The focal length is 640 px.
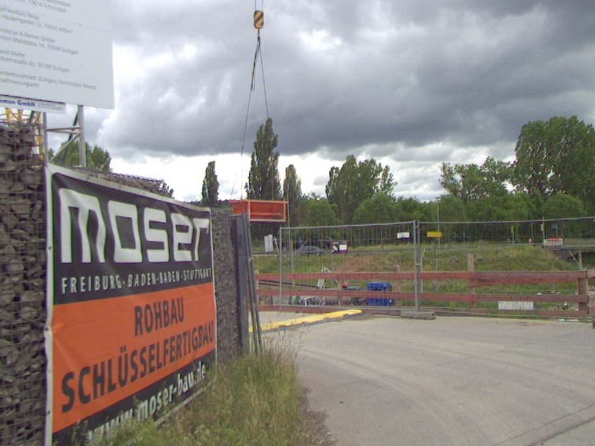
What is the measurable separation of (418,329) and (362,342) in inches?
68.2

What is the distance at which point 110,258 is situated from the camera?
13.3ft

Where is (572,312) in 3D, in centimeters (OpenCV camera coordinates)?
(562, 178, 1358)

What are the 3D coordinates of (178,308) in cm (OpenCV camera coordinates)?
(-101, 69, 534)

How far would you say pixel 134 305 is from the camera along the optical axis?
437cm

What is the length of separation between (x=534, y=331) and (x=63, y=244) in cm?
950

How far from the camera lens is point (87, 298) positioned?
12.2 ft

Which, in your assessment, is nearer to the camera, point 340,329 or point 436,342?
point 436,342

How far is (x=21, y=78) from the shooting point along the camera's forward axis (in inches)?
292

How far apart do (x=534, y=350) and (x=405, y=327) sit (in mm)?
2973

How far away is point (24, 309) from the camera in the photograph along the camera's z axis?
3291 mm

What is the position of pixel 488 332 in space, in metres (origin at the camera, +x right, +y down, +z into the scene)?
(3.22, 1.79, 11.12)

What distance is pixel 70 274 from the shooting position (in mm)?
3556

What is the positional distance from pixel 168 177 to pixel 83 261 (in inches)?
70.3

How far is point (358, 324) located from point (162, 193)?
7.77 metres

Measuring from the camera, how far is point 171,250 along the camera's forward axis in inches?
209

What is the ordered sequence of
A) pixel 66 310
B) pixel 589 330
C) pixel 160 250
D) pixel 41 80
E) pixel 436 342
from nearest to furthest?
1. pixel 66 310
2. pixel 160 250
3. pixel 41 80
4. pixel 436 342
5. pixel 589 330

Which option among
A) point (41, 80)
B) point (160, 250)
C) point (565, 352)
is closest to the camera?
point (160, 250)

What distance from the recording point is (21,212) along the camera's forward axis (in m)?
3.30

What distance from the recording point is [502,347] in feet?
31.7

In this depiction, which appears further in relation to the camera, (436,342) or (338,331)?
(338,331)

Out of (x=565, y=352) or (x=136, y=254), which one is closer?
(x=136, y=254)

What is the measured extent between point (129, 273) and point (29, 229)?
1155 millimetres
